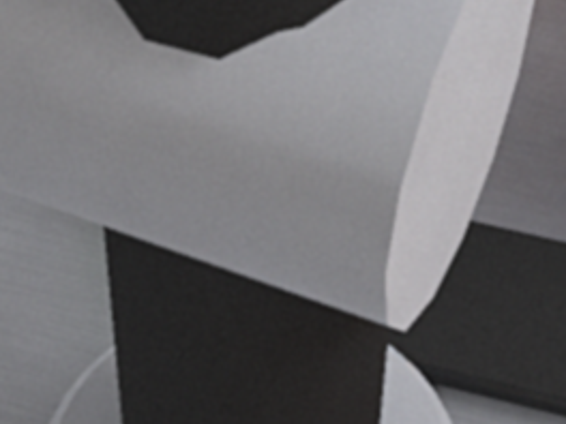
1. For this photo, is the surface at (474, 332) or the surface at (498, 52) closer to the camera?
surface at (498, 52)
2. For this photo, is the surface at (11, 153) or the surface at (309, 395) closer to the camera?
surface at (11, 153)
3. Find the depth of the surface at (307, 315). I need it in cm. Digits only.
37.8
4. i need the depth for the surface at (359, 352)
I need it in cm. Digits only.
40.3
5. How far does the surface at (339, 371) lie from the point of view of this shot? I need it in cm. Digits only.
40.2
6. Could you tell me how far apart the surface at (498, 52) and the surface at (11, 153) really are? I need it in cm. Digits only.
10.7
